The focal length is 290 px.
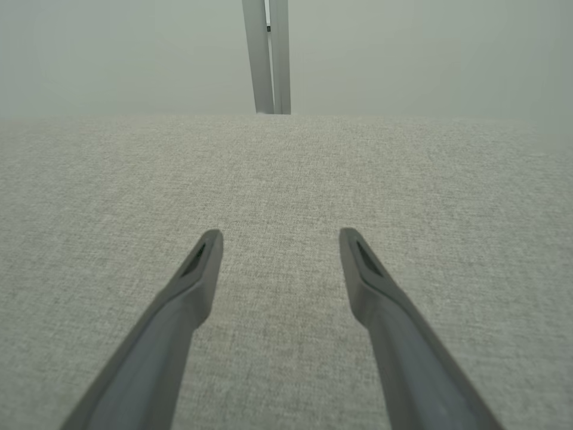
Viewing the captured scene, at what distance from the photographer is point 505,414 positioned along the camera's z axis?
0.312 ft

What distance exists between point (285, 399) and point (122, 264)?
10.1 centimetres

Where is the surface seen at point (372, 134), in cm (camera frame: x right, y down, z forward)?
(7.3, -6.8, 25.1)

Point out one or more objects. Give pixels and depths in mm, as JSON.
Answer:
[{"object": "grey upright post", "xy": [267, 57], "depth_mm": 538}]

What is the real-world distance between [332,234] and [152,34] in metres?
0.593

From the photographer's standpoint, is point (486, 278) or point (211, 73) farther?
point (211, 73)

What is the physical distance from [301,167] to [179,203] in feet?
0.280

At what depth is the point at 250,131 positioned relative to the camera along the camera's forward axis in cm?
25.8

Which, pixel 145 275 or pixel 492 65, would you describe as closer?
pixel 145 275

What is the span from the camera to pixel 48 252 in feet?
0.493

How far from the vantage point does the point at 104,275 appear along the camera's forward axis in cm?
13.8

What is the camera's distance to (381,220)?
16.2 centimetres

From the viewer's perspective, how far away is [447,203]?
17.2 cm

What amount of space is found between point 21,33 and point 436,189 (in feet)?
2.778

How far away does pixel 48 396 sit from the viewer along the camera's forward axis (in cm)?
10.0

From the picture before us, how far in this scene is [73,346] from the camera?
0.371 feet

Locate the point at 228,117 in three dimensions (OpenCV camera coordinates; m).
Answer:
(-0.057, -0.096, 0.287)

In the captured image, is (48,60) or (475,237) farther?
(48,60)
